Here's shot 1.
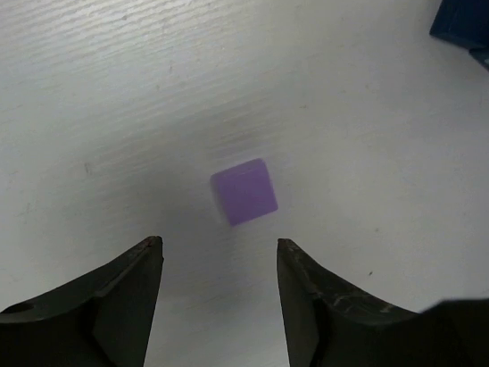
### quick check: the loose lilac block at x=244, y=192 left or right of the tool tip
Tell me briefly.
Right, I think.

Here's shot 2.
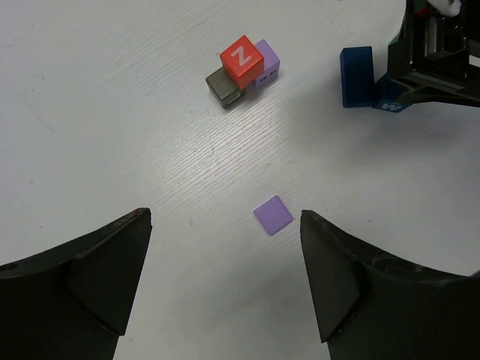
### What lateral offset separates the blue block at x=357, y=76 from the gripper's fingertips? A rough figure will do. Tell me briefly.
13 cm right, roughly.

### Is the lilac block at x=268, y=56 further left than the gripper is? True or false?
False

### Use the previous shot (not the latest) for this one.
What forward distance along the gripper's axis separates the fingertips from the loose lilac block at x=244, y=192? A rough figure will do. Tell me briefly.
About 5 cm.

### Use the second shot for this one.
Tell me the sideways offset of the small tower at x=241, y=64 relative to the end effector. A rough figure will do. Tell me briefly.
Approximately 1 cm right.

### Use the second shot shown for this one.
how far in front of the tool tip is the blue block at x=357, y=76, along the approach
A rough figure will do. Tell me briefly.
19 cm along the approach axis.

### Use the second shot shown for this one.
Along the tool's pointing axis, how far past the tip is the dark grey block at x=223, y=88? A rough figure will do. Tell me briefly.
18 cm forward.

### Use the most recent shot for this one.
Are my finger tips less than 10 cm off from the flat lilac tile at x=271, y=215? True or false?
False

